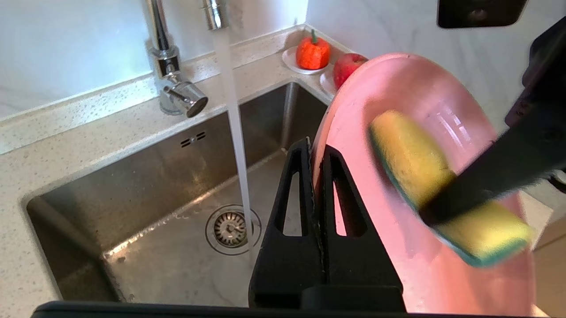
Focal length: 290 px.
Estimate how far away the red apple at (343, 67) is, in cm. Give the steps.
True size: about 6.7 cm
Edges: (333, 78), (358, 54)
Size in pixels = sqrt((358 - 333)^2 + (78 - 54)^2) = 35 px
Depth = focal length * true size / size in pixels = 290 * 6.7 / 35 = 55.5 cm
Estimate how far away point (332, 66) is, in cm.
63.9
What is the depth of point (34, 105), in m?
0.422
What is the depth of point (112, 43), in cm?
44.0
